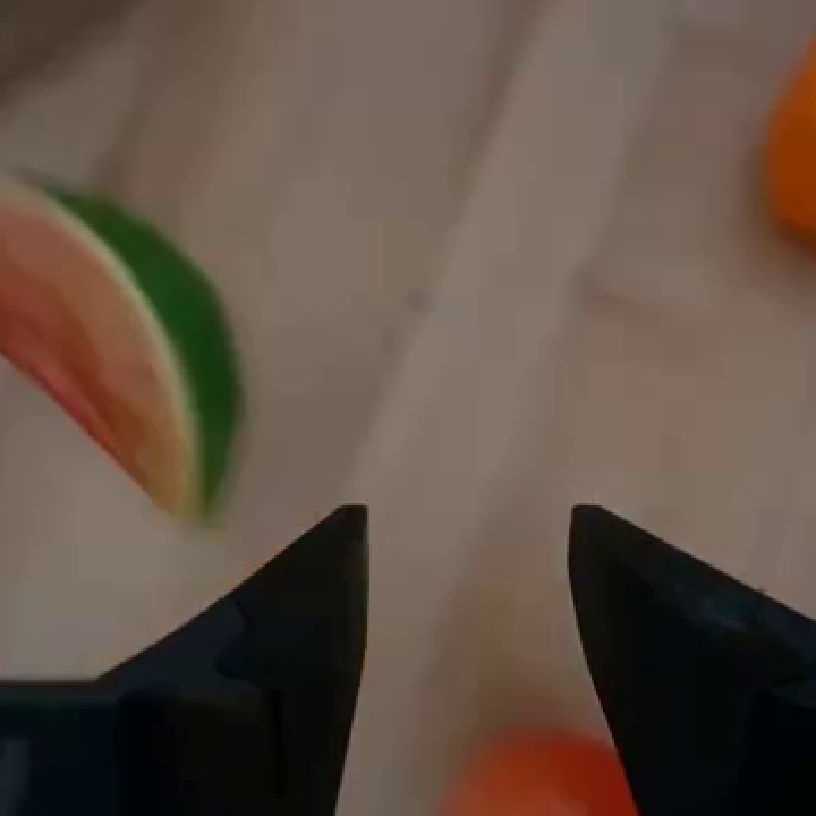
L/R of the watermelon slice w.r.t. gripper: left
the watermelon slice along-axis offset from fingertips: 5 in
